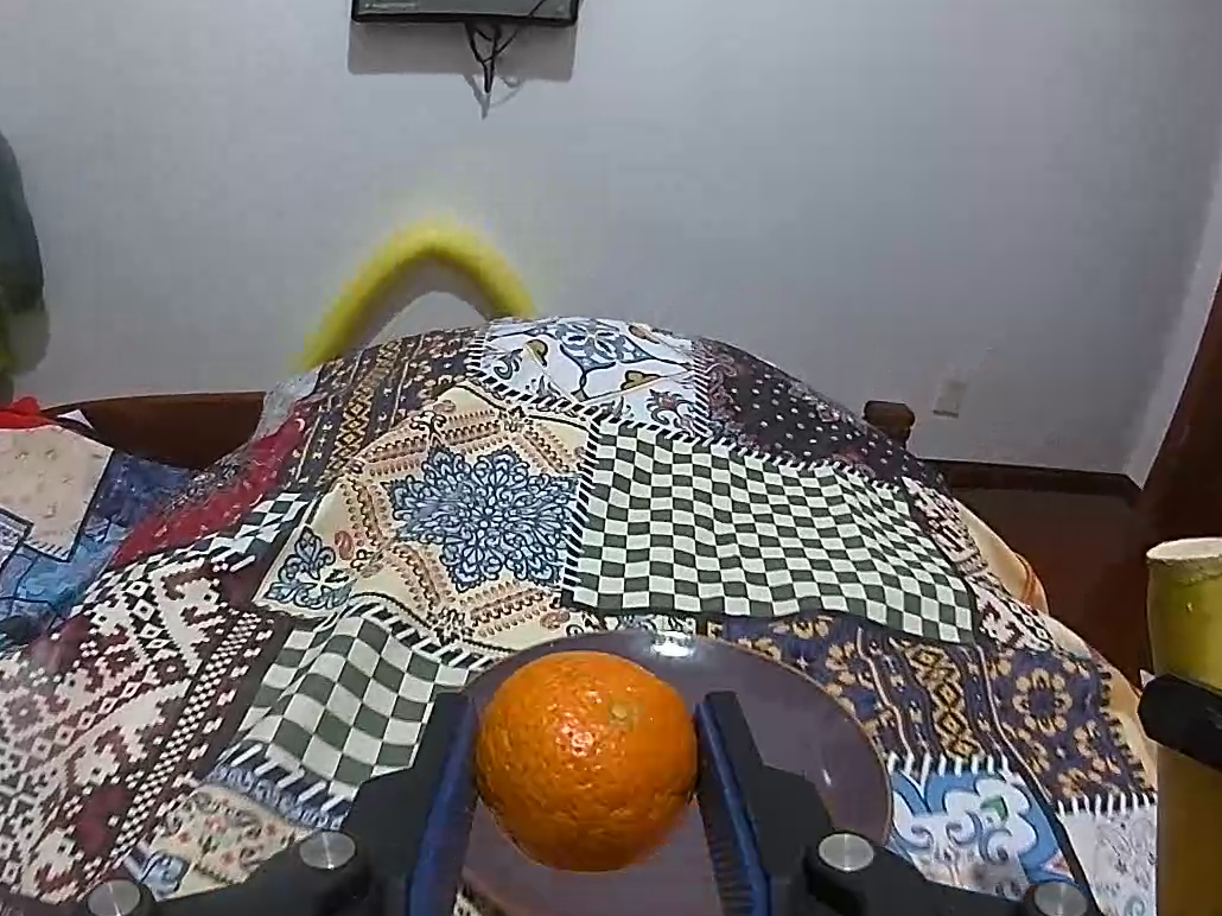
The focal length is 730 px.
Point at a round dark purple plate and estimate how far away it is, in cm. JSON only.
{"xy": [663, 907], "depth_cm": 23.4}
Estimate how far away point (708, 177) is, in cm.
130.8
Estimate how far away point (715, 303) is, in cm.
147.1
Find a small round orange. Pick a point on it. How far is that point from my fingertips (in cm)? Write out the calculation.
Where the fingertips would meet: at (589, 719), depth ≈ 13.1 cm
Small round orange: at (585, 740), depth ≈ 10.4 cm
Ahead = object depth - fingertip depth = 10.4 - 13.1 = -2.7 cm
Right of the fingertips ≈ 0.0 cm
Down from the fingertips ≈ -0.4 cm
Total distance = sqrt(ahead^2 + right^2 + down^2) = sqrt((-2.7)^2 + 0.0^2 + (-0.4)^2) = 2.7 cm
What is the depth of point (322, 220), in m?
1.247
